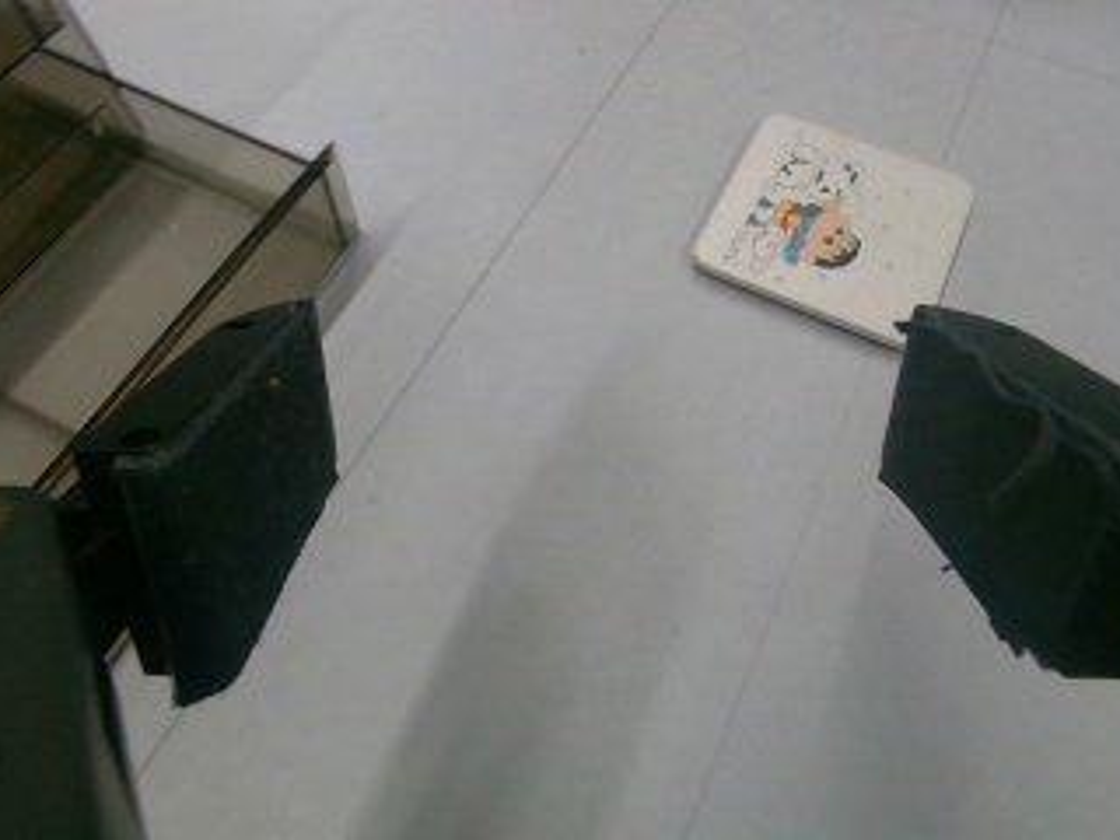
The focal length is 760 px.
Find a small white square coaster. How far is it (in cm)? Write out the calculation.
Pixel: (834, 222)
Opposite edges: (728, 182), (946, 270)
Apparent span = √((946 - 728)² + (270 - 182)²) = 235 px
Real span ≈ 5.7 cm
Distance from the camera = focal length × real span / apparent span = 760 × 5.7 / 235 = 18.4 cm
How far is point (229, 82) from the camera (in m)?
0.214
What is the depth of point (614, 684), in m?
0.140
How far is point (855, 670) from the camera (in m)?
0.143
